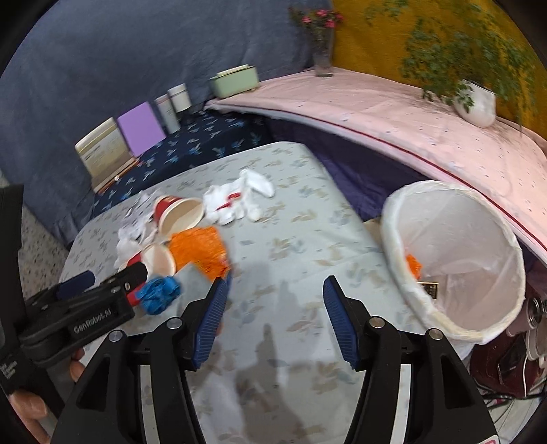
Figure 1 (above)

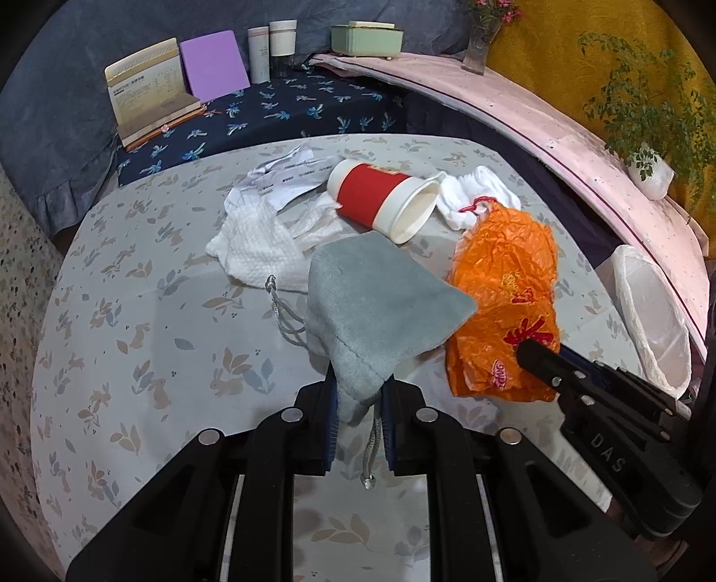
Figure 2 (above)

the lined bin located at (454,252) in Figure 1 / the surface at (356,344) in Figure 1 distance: 402mm
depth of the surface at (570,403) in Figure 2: 91mm
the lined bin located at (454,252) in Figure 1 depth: 304mm
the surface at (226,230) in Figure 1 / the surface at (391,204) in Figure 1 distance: 227mm
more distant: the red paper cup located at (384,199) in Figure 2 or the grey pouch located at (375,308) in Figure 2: The red paper cup
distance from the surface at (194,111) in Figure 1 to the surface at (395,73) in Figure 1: 996mm
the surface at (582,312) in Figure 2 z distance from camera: 209mm
